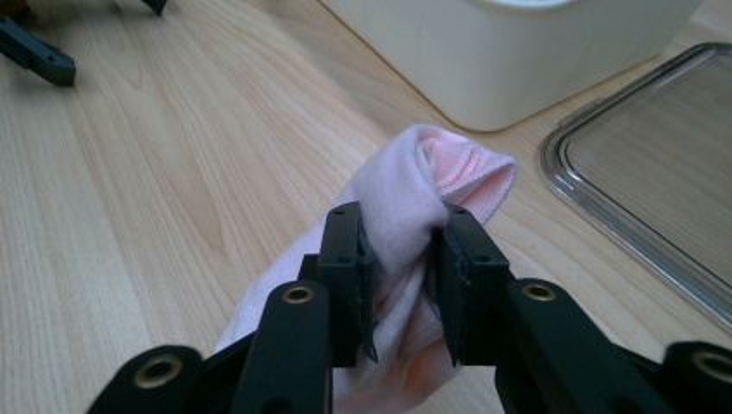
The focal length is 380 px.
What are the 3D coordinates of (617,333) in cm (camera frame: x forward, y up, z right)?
(15.0, -5.1, 10.1)

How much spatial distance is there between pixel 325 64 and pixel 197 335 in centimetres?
18.6

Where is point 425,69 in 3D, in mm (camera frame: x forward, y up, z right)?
(214, 78, 34)

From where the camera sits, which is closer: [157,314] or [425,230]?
[425,230]

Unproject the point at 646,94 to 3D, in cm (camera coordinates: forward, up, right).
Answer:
(23.2, 7.0, 17.5)

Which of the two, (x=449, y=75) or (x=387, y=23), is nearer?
(x=449, y=75)

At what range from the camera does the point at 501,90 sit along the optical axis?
187mm

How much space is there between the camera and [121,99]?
0.769 ft

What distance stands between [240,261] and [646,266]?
182 millimetres

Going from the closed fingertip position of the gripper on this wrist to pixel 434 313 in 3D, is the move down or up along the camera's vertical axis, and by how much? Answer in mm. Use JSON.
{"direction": "down", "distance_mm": 19}

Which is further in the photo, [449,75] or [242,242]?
[449,75]

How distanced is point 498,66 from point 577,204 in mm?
78

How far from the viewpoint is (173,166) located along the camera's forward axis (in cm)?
20.1

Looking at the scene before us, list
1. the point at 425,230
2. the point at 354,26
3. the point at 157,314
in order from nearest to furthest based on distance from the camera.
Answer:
1. the point at 425,230
2. the point at 157,314
3. the point at 354,26

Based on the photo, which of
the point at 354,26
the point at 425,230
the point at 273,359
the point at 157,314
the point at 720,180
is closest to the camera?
the point at 273,359

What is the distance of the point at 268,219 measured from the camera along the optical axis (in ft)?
0.595

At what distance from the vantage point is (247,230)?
178 millimetres

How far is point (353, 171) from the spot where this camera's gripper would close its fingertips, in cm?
9.2

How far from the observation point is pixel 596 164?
0.198m

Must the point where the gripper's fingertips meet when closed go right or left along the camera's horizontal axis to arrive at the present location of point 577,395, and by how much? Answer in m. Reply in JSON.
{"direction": "right", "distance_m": 0.018}

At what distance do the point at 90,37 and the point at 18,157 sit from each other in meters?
0.123

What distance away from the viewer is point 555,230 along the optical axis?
177 millimetres

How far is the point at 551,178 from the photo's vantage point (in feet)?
0.637

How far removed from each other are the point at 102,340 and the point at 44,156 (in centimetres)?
12.4

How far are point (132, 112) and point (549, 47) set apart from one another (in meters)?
0.234

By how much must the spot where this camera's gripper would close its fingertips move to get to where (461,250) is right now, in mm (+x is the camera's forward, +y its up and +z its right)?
(-37, -2, 11)

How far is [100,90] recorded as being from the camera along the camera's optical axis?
240mm
